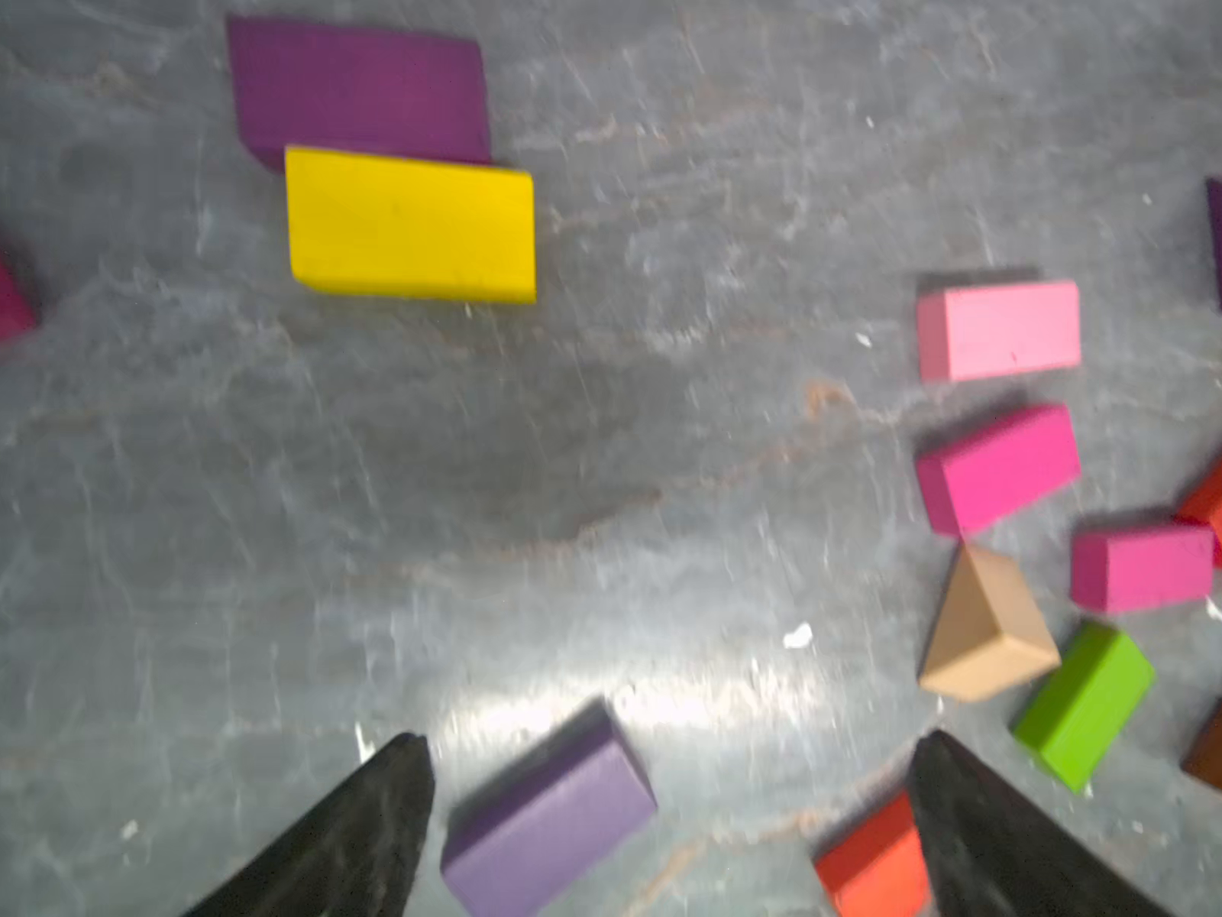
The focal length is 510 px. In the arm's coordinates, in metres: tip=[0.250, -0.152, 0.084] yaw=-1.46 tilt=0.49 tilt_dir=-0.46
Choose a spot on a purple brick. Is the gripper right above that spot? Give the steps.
Purple brick: pixel (550, 809)
Spot straight below the gripper: (601, 611)
Offset right in the image ~ -0.019 m
Offset up in the image ~ -0.051 m
Image right, in the arm's axes = (cos(yaw), sin(yaw)) = (cos(-1.46), sin(-1.46)) = (0.111, -0.994)
Image up, in the arm's axes = (-sin(yaw), cos(yaw)) = (0.994, 0.111)
Move = offset right * image right + offset up * image up = -0.019 * (0.111, -0.994) + (-0.051) * (0.994, 0.111) = (-0.053, 0.013) m
Target = tip + move = (0.250, -0.152) + (-0.053, 0.013) = (0.197, -0.139) m
Length of the move = sqrt((-0.053)**2 + 0.013**2) = 0.055 m
Lined up (within 0.02 m)? 0.055 >= 0.02, so no
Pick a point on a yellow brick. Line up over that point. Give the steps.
Yellow brick: pixel (412, 224)
Spot straight below the gripper: (601, 611)
Offset right in the image ~ -0.051 m
Offset up in the image ~ 0.107 m
Image right, in the arm's axes = (cos(yaw), sin(yaw)) = (cos(-1.46), sin(-1.46)) = (0.111, -0.994)
Image up, in the arm's axes = (-sin(yaw), cos(yaw)) = (0.994, 0.111)
Move = offset right * image right + offset up * image up = -0.051 * (0.111, -0.994) + 0.107 * (0.994, 0.111) = (0.101, 0.063) m
Target = tip + move = (0.250, -0.152) + (0.101, 0.063) = (0.351, -0.089) m
Length of the move = sqrt(0.101**2 + 0.063**2) = 0.119 m
Lined up before the move (within 0.02 m)? 0.119 >= 0.02, so no
